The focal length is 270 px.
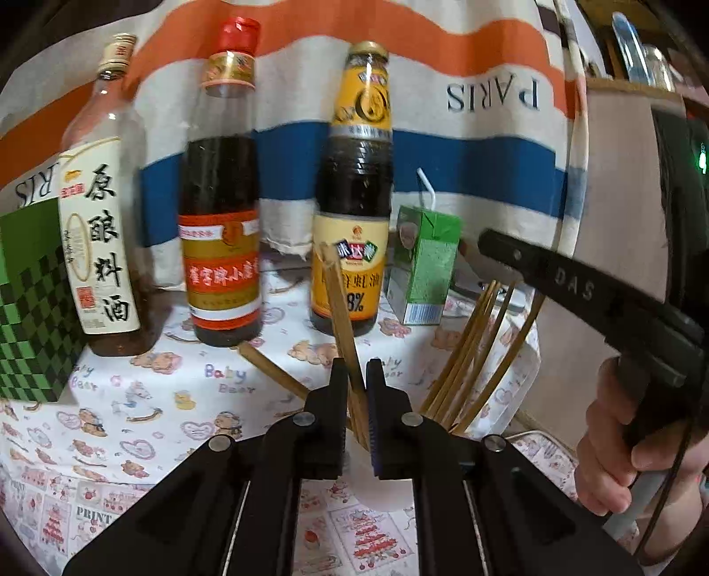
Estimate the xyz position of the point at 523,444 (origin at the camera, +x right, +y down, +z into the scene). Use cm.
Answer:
(22.2, 19.4, 26.4)

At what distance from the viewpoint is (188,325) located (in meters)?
0.209

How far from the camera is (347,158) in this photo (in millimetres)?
173

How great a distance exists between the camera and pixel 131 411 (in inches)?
5.64

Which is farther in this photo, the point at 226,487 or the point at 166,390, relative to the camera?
the point at 166,390

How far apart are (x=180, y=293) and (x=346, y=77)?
0.242m

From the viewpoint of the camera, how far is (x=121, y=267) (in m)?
0.135

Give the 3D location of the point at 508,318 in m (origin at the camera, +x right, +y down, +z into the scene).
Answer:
(0.190, 0.028, 0.294)

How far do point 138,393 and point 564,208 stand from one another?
46.3cm

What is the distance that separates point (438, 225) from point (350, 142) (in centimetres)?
10.1

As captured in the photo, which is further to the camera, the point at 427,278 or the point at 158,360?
the point at 427,278

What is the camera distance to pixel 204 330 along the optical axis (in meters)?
0.185

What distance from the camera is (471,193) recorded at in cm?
25.6

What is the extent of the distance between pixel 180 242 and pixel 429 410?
246mm

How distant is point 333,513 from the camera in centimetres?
19.5

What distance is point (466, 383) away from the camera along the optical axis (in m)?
0.192

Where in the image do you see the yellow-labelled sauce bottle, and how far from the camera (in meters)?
[355, 186], 0.180 meters

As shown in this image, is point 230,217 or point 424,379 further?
point 424,379

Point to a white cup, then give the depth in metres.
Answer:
(381, 492), 0.181 metres
